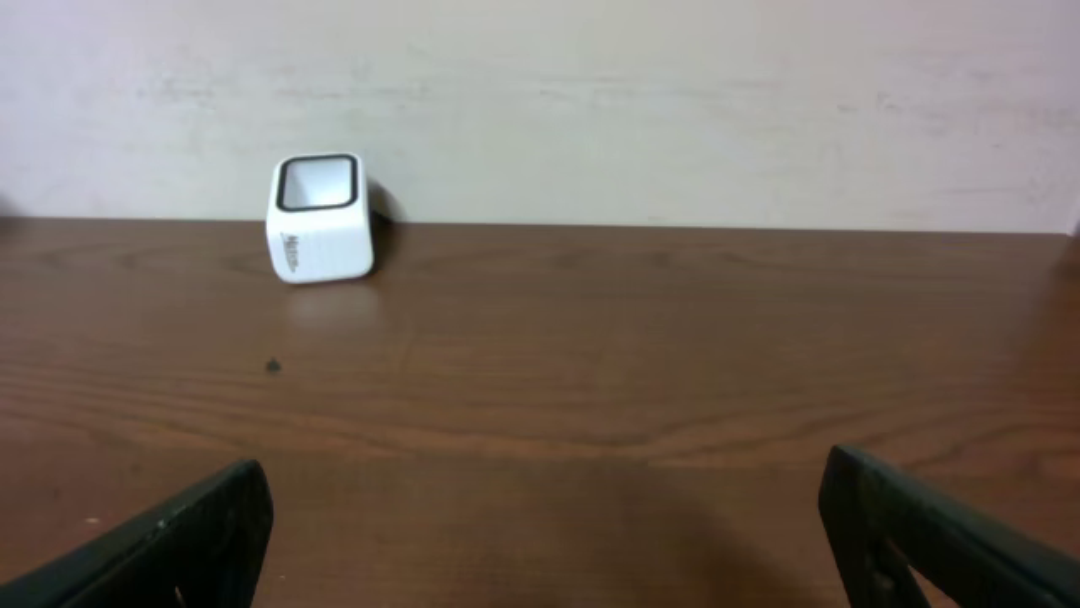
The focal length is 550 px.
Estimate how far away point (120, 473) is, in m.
0.310
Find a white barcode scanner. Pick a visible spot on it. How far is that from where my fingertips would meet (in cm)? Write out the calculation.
Where the fingertips would meet: at (533, 503), depth ≈ 9.5 cm
White barcode scanner: at (316, 213), depth ≈ 47.1 cm
Ahead = object depth - fingertip depth = 47.1 - 9.5 = 37.6 cm
Right of the fingertips ≈ -18.8 cm
Down from the fingertips ≈ -11.1 cm
Total distance = √(ahead² + right² + down²) = √(37.6² + (-18.8)² + (-11.1)²) = 43.5 cm
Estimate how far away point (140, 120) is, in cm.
57.2
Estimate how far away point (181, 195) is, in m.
0.613
